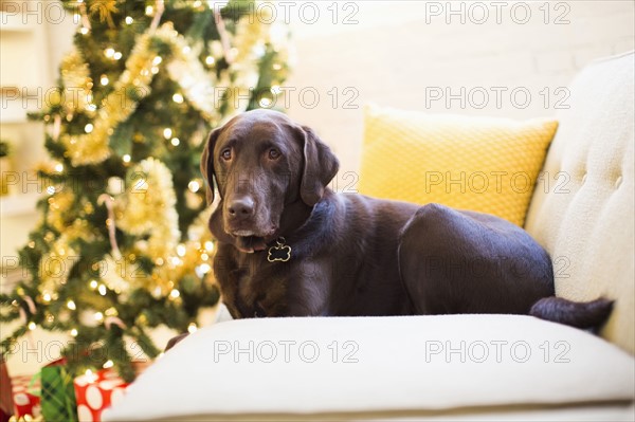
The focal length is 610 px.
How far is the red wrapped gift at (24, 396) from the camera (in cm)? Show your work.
Opposite edges: (24, 375), (28, 419)
Real span: about 20.2 cm
Span in the image = sqrt((28 - 24)^2 + (419 - 375)^2) = 44 px
Depth = focal length * real span / span in the image = 610 * 20.2 / 44 = 280.0 cm
